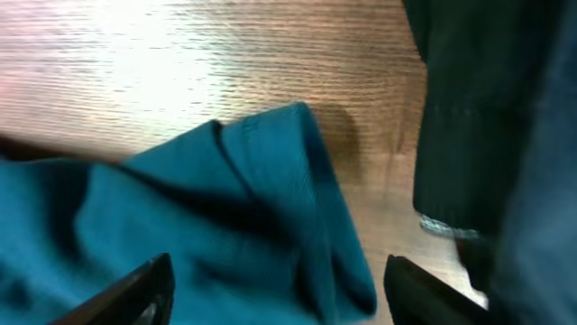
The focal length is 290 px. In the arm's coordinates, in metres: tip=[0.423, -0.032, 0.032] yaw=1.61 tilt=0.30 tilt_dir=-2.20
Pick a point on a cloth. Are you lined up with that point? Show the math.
Cloth: pixel (225, 199)
Where the gripper would land: (304, 224)
Offset right in the image ≈ -0.038 m
Offset up in the image ≈ 0.007 m
Image right, in the arm's axes = (cos(yaw), sin(yaw)) = (cos(1.61), sin(1.61)) = (-0.039, 0.999)
Image up, in the arm's axes = (-sin(yaw), cos(yaw)) = (-0.999, -0.039)
Move = offset right × image right + offset up × image up = -0.038 × (-0.039, 0.999) + 0.007 × (-0.999, -0.039) = (-0.006, -0.038) m
Target = tip + move = (0.423, -0.032) + (-0.006, -0.038) = (0.417, -0.070) m
Distance to move = √((-0.006)² + (-0.038)²) = 0.038 m
Lined up (within 0.02 m)? 0.038 ≥ 0.02, so no
